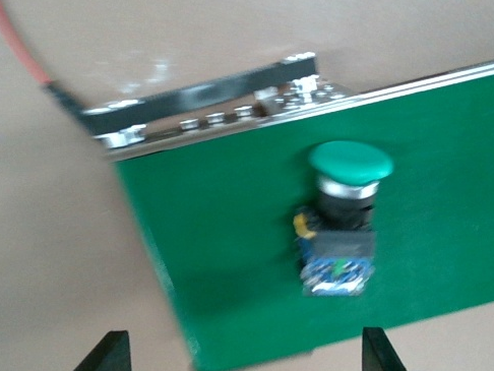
In the camera picture, the vertical way to aim at the green tray at (486, 220) is up.
In its own frame, the gripper should go toward the green-capped button at (353, 164) by 50 millimetres right and 72 millimetres up.
The arm's lateral step to align the jaws with the green tray at (486, 220) is 137 millimetres right.
Ignoring sideways offset, the green tray at (486, 220) is ahead of the fingertips along the gripper's pointing direction by 72 millimetres.
